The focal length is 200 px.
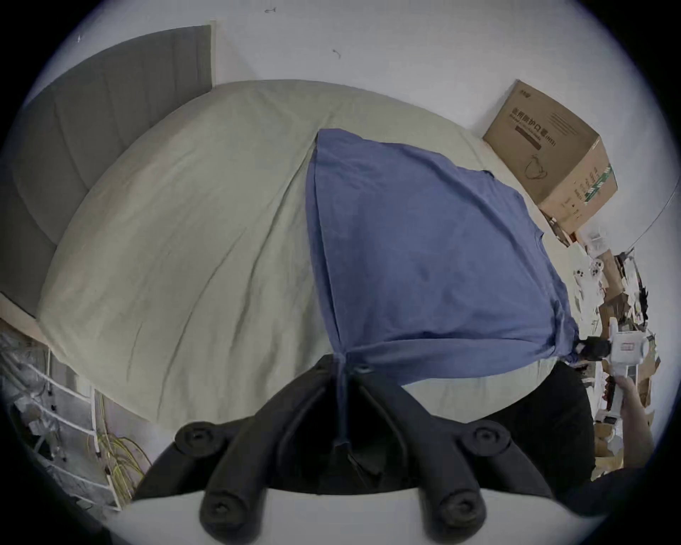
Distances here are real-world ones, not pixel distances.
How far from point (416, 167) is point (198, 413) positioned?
18.25 inches

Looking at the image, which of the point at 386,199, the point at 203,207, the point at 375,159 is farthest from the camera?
the point at 375,159

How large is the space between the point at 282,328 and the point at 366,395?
12.0cm

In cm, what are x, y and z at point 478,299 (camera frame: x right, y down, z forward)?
(18.0, 3.4, 22.4)

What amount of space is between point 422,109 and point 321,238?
1.031 meters

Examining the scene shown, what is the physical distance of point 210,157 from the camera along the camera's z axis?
26.2cm

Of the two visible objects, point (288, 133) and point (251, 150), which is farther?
point (288, 133)

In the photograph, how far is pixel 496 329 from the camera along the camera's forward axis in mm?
208

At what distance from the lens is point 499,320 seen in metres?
0.215

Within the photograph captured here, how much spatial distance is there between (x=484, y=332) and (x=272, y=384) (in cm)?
24.5

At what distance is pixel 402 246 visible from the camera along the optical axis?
0.769 feet

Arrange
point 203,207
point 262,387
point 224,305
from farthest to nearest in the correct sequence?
point 203,207, point 224,305, point 262,387

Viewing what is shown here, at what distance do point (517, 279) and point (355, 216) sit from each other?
0.977ft

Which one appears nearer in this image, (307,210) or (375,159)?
(307,210)

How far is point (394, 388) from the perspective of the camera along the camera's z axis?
0.073 m

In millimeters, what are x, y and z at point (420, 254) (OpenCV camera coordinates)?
(98, -24, 236)

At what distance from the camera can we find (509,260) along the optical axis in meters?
0.276

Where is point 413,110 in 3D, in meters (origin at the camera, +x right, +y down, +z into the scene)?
(0.309, -0.699, 0.646)

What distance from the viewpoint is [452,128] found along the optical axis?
672 millimetres

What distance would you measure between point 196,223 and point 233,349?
0.159m

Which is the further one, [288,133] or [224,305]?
[288,133]

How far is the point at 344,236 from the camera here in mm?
227

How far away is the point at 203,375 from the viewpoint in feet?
0.450
